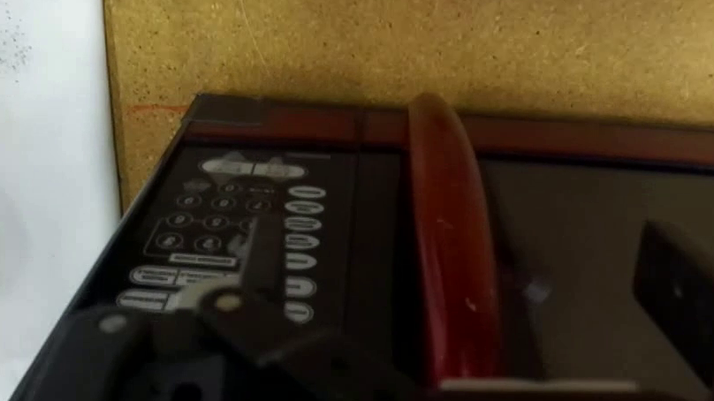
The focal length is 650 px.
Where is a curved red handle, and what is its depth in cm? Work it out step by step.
Location: (448, 196)
Edge pixels: (417, 241), (491, 233)
Span in the image = sqrt((491 - 417)^2 + (241 - 233)^2) = 74 px
True span ≈ 2.5 cm
Depth = focal length * true span / span in the image = 650 * 2.5 / 74 = 22.0 cm
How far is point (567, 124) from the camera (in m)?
0.38
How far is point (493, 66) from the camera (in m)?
0.40
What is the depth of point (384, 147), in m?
0.34
